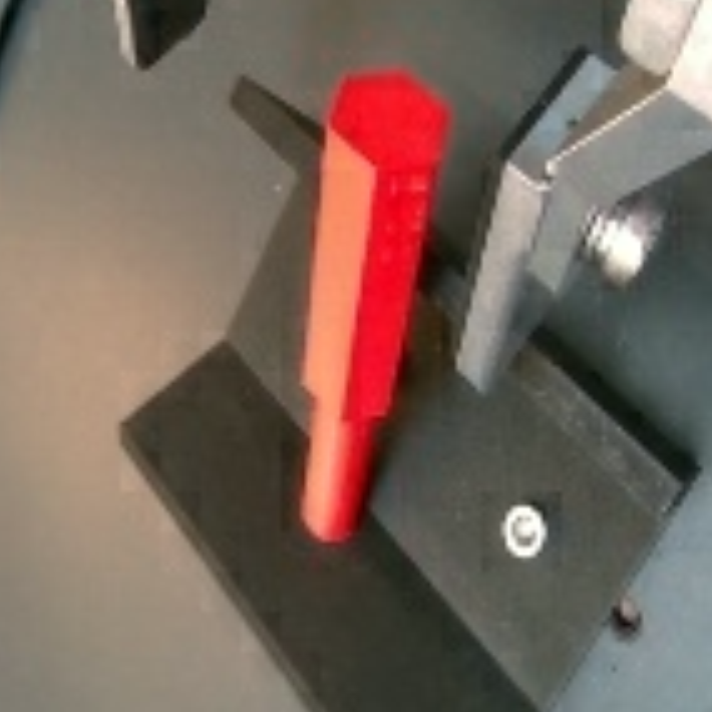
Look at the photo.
Operator: Seen from the camera, which is farther off, the surface at (x=278, y=213) or the fixture at (x=443, y=594)?
Robot: the surface at (x=278, y=213)
Operator: Measure the fixture at (x=443, y=594) to the surface at (x=709, y=594), straight line. Use mm.
Robot: 61 millimetres
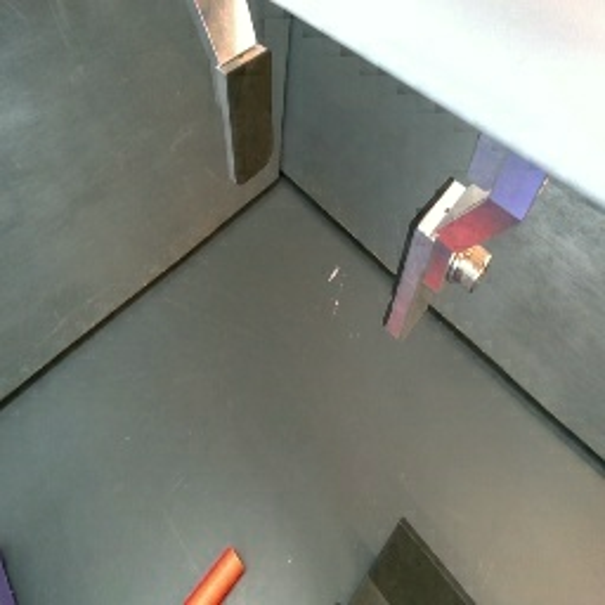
Operator: Seen from the camera, which is farther off, the surface at (x=450, y=438) or the fixture at (x=414, y=568)?
Robot: the surface at (x=450, y=438)
Operator: Measure the fixture at (x=414, y=568) to the surface at (x=24, y=438), straight line. Use mm.
Robot: 303 millimetres
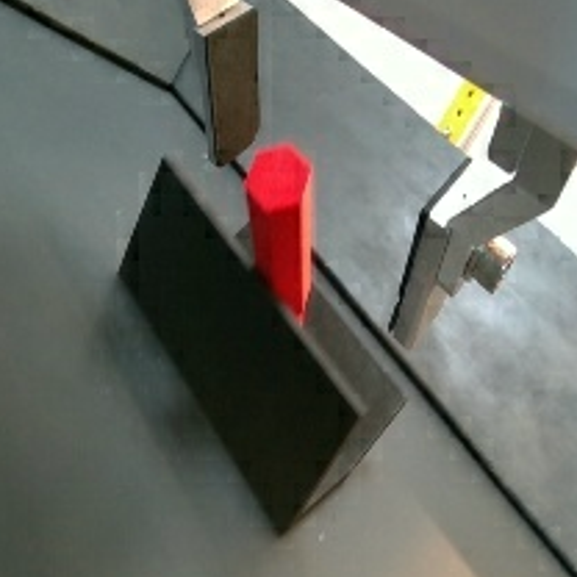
Operator: Seen from the camera, which is farther off, the yellow marker at (x=459, y=112) or the surface at (x=284, y=251)?
Robot: the yellow marker at (x=459, y=112)
Operator: Measure the dark fixture at (x=245, y=367) to the yellow marker at (x=459, y=112), straight line. Use mm.
Robot: 463 millimetres
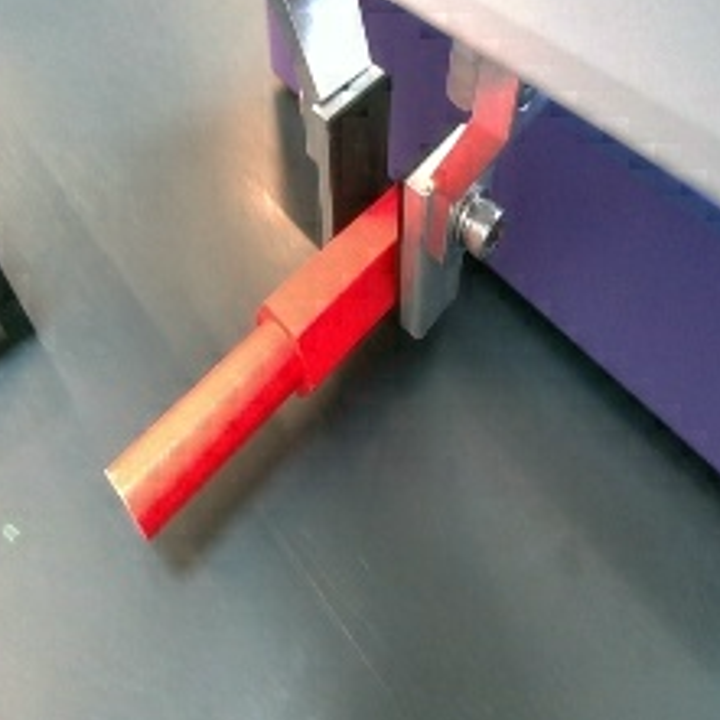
Operator: Seen from the camera, which is farther off, the surface at (x=249, y=171) or the surface at (x=568, y=470)?
Robot: the surface at (x=249, y=171)
Operator: Measure the surface at (x=249, y=171) to the surface at (x=288, y=558), straight line. Use mm.
Robot: 116 millimetres
